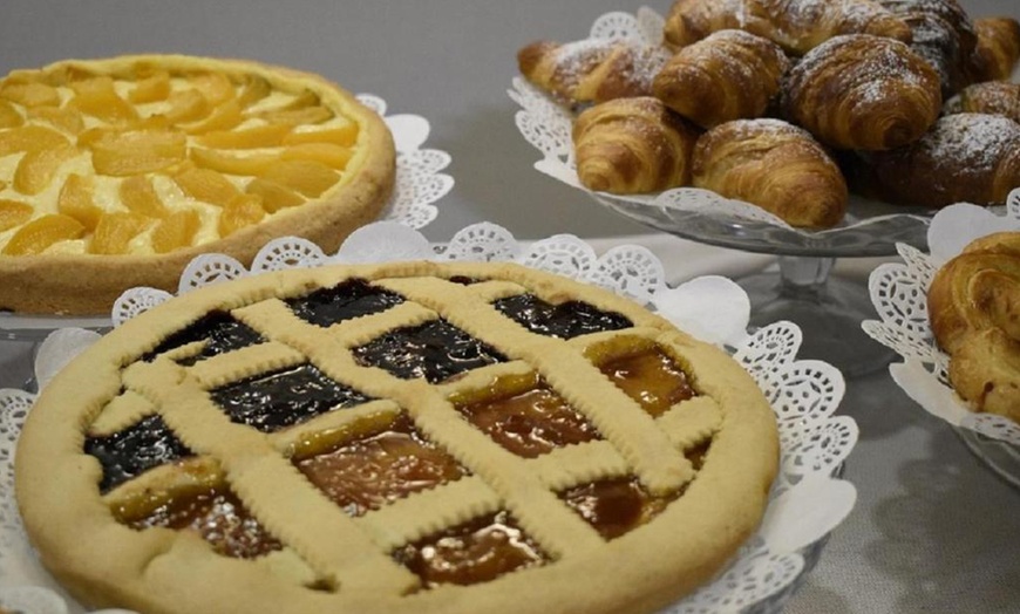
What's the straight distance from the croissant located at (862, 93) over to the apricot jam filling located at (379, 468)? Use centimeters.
37.4 centimeters.
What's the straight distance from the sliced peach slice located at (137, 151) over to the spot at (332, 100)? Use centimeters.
14.5 centimeters.
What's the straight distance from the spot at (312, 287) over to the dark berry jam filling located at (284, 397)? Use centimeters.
9.9 centimeters.
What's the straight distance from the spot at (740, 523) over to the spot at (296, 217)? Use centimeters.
34.0 centimeters.
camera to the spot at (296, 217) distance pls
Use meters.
1.021 meters.
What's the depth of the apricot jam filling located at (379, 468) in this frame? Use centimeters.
81.0 centimeters.
